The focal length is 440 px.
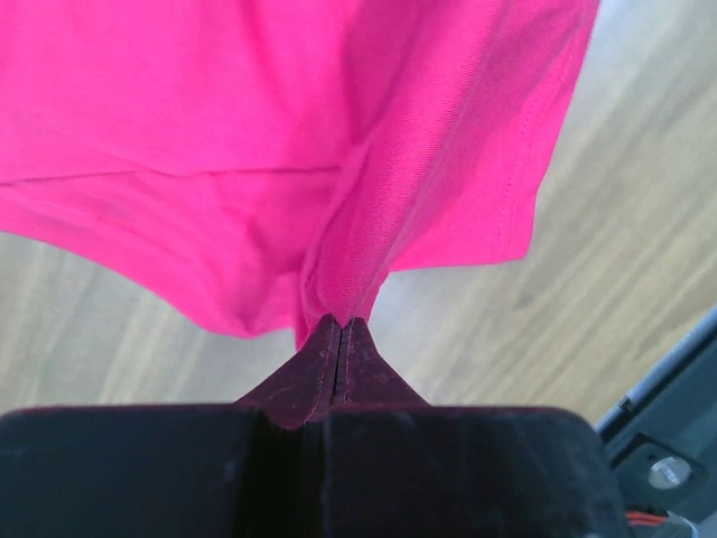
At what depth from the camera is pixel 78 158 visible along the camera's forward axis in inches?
7.94

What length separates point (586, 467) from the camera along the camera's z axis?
3.1 cm

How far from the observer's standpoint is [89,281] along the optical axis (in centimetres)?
23.2

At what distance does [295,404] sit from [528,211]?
184mm

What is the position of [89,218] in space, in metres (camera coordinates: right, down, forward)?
(-0.136, -0.029, 0.216)

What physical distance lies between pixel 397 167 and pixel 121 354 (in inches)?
7.78

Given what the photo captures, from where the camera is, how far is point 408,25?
0.594ft

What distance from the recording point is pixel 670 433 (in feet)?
1.008

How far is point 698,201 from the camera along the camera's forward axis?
234 mm

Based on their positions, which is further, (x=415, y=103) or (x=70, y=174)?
(x=70, y=174)

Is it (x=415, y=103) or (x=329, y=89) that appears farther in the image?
(x=329, y=89)

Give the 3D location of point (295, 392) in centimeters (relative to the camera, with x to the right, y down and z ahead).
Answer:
(-1.2, 2.2, 8.1)

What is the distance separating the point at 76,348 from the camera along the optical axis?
0.813 feet

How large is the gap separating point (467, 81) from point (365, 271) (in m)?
0.081

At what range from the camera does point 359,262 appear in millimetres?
153

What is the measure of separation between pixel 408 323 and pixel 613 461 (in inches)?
7.71
